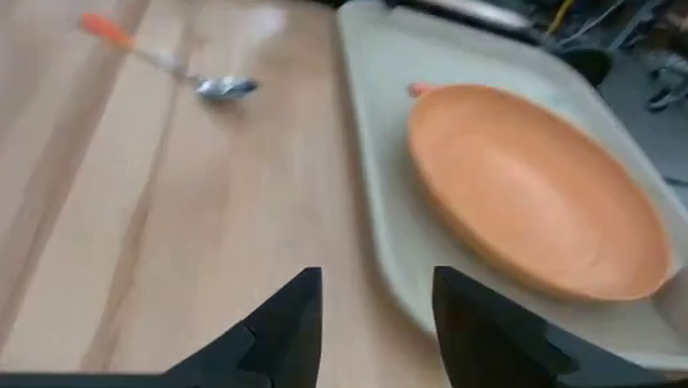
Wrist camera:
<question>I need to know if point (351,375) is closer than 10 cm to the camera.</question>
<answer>No</answer>
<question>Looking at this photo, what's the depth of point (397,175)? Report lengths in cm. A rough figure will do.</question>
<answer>~35 cm</answer>
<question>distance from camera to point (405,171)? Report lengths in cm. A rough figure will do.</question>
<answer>~36 cm</answer>
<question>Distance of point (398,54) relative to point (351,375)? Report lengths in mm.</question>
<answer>~368 mm</answer>
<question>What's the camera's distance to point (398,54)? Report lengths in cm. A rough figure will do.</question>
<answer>~49 cm</answer>
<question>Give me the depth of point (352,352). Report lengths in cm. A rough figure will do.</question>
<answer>~24 cm</answer>
